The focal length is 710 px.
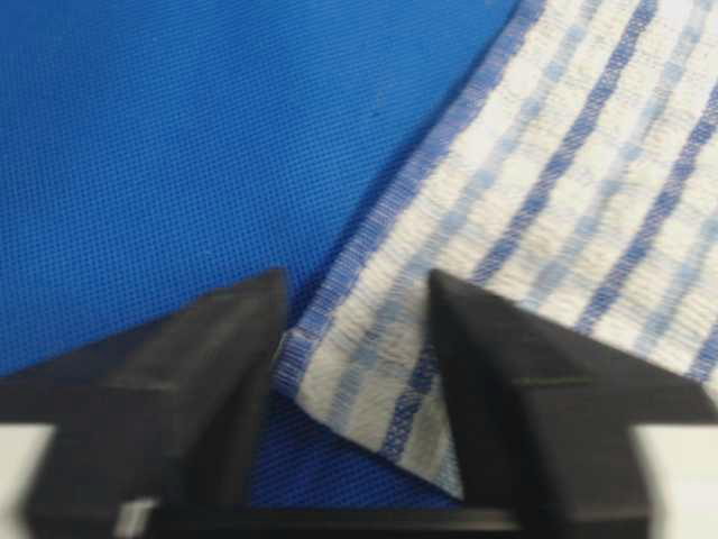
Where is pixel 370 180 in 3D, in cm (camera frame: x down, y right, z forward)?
(-2.0, 0.6, 17.2)

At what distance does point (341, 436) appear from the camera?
0.156 m

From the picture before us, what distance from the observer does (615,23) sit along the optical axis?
18.5 centimetres

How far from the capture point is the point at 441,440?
15.4cm

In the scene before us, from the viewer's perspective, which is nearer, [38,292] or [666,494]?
[666,494]

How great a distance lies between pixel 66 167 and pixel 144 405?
0.092 metres

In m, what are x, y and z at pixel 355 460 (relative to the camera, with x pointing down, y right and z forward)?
(0.043, 0.002, 0.155)

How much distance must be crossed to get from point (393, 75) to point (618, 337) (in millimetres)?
83

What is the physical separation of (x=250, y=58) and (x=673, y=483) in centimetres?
13.8

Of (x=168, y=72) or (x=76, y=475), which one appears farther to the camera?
(x=168, y=72)

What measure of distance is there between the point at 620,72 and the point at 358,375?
0.102 meters

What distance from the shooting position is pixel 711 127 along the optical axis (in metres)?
0.177

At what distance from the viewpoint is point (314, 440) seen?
156 mm

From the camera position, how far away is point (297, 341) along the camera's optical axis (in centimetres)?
16.0

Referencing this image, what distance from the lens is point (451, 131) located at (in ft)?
0.575

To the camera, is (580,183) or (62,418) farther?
(580,183)

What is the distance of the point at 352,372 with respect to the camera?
0.520 feet

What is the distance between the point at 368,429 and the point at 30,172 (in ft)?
0.331

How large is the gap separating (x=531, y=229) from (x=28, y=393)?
117 millimetres

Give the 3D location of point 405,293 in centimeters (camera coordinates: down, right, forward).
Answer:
(0.6, 1.3, 16.4)

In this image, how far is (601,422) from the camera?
8.9 cm
